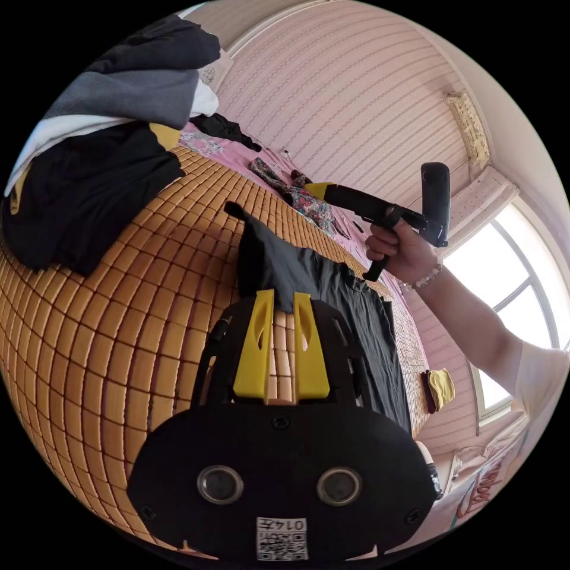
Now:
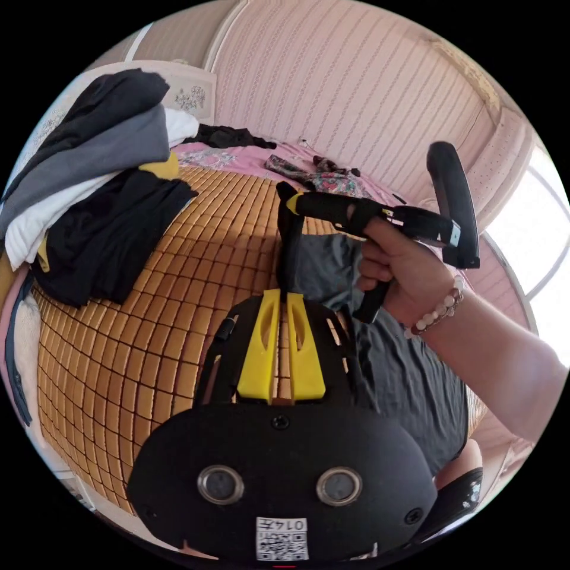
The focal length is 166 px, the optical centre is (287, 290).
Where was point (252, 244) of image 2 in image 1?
[234, 240]
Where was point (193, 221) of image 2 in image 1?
[176, 202]
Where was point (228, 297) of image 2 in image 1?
[210, 290]
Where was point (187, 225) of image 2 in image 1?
[170, 204]
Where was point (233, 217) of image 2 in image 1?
[216, 208]
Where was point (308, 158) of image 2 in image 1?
[286, 169]
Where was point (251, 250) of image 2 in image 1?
[233, 246]
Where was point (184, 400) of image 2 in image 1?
[164, 400]
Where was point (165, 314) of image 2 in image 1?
[139, 298]
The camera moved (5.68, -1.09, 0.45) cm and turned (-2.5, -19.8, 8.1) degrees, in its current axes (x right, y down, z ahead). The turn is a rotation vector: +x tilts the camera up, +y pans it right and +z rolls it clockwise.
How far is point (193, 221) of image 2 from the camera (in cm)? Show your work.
In image 1: (176, 202)
Lens distortion: too large to triangulate
Depth ≈ 28.2 cm
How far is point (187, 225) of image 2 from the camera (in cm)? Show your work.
In image 1: (170, 204)
Lens distortion: too large to triangulate
Depth ≈ 27.4 cm
